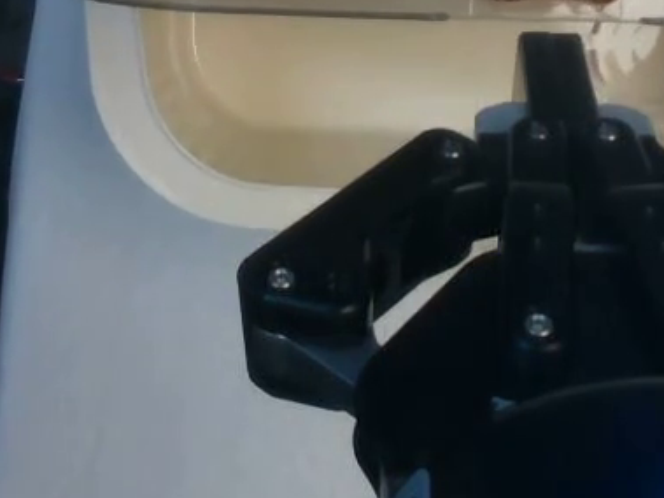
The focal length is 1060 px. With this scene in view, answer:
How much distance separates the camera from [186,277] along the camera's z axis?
645 millimetres

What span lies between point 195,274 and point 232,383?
2.84 inches

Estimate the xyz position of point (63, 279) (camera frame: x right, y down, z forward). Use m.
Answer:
(-0.160, 0.018, 0.649)

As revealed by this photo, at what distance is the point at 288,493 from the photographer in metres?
0.678

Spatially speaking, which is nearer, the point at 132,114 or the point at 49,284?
the point at 132,114

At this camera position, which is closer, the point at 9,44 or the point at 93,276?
the point at 93,276

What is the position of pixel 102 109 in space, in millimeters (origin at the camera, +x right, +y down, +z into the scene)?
(-100, -61, 472)

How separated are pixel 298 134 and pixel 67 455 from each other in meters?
0.251

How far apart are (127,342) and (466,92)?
0.255 meters

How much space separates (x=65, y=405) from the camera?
2.194ft

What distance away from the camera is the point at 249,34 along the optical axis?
1.975 ft

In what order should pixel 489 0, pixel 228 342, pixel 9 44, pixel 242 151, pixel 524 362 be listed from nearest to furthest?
pixel 524 362 < pixel 489 0 < pixel 242 151 < pixel 228 342 < pixel 9 44

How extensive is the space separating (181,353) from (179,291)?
0.128ft

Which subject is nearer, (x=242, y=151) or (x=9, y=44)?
(x=242, y=151)

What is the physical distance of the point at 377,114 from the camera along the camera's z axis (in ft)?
2.005

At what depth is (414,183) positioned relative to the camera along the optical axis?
175mm

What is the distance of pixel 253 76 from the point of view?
0.608 meters

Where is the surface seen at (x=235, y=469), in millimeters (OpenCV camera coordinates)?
(-60, 138, 675)

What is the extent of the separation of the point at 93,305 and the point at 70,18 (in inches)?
6.65

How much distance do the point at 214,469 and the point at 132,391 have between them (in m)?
0.071

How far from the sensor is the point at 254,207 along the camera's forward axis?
1.584ft

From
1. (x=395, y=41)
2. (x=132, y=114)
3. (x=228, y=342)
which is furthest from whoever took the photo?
(x=228, y=342)

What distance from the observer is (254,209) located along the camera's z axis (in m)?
0.483
